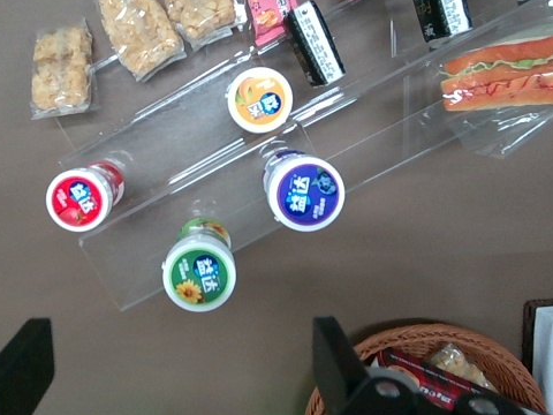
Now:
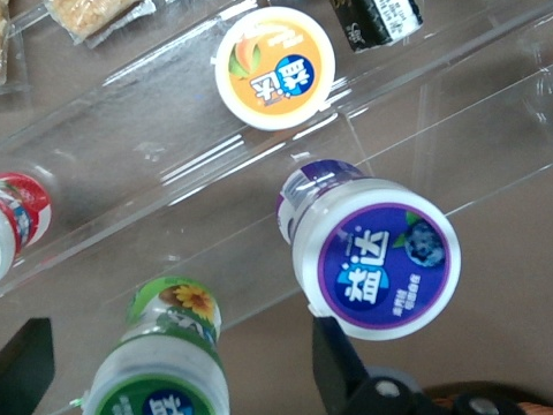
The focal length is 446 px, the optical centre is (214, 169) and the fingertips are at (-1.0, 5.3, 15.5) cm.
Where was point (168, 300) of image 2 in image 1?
[202, 226]
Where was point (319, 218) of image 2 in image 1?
[278, 171]
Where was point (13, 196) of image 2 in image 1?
[107, 173]
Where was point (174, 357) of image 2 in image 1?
[208, 243]
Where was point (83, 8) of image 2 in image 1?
[143, 58]
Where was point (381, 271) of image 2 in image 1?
[307, 196]
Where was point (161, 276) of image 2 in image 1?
[196, 218]
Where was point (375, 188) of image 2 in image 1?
[305, 156]
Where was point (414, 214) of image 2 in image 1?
[321, 169]
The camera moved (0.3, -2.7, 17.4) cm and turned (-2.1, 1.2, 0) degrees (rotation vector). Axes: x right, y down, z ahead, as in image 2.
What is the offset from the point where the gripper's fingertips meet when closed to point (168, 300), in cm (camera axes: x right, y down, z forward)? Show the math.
In image 1: (202, 226)
Lens distortion: small
With the camera's turn undone = (202, 226) rotated by (2.1, -1.2, 0) degrees = (193, 209)
Shift in y = 209 - 300 = -91 px
Pixels from centre = 209 - 169 = 40 px
Depth = (focal length * move down - pixels from centre * move ahead) / shift = (446 * (-2.7) - 40 * 17.4) / (-91) = (-1204.2 - 696) / (-91) = -1900.2 / (-91) = 20.9 cm
Right of the camera = (x - centre x) * depth / focal length = (168 - 214) * 20.9 / 446 = -2.2 cm
Down from the camera = (y - centre y) * depth / focal length = (300 - 169) * 20.9 / 446 = 6.1 cm
From the fingertips = (right, down, depth) - fingertips = (-2.2, 6.1, 20.9) - (-1.0, 5.3, 15.5) = (-1.2, 0.8, 5.4) cm
Would the fingertips close on that exact spot? no
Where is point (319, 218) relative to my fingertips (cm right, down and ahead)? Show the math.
In image 1: (278, 171)
Lens distortion: small
With the camera's turn undone = (278, 171) rotated by (2.1, -1.2, 0) degrees = (269, 155)
Shift in y = 155 - 218 = -63 px
Pixels from centre = 155 - 169 = -14 px
Depth = (focal length * move down - pixels from centre * move ahead) / shift = (446 * (-2.7) - (-14) * 17.4) / (-63) = (-1204.2 - (-243.6)) / (-63) = -960.6 / (-63) = 15.2 cm
Right of the camera = (x - centre x) * depth / focal length = (319 - 214) * 15.2 / 446 = 3.6 cm
Down from the camera = (y - centre y) * depth / focal length = (218 - 169) * 15.2 / 446 = 1.7 cm
From the fingertips = (right, down, depth) - fingertips = (3.6, 1.7, 15.2) - (-1.0, 5.3, 15.5) = (4.6, -3.6, -0.3) cm
Would the fingertips close on that exact spot? no
